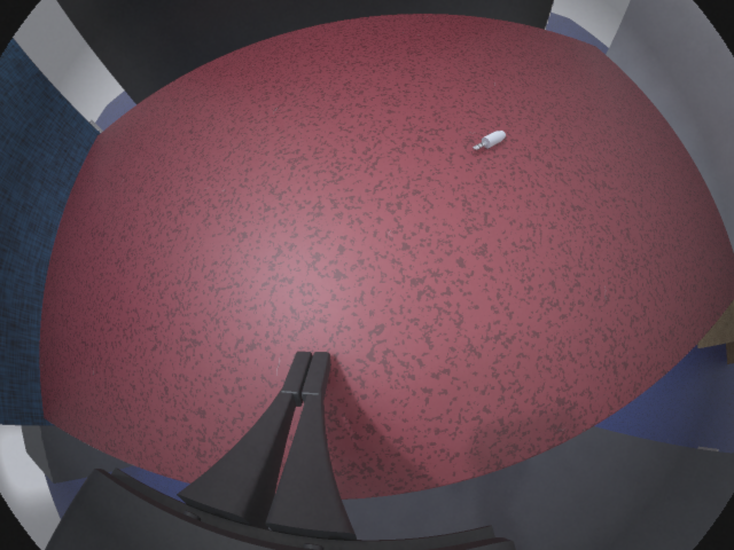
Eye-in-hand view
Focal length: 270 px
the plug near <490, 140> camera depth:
160 millimetres
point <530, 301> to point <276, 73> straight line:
323 millimetres
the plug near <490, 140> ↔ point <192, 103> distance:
339 millimetres
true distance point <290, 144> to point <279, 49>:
217 millimetres
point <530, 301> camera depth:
133 millimetres
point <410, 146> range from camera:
172 millimetres
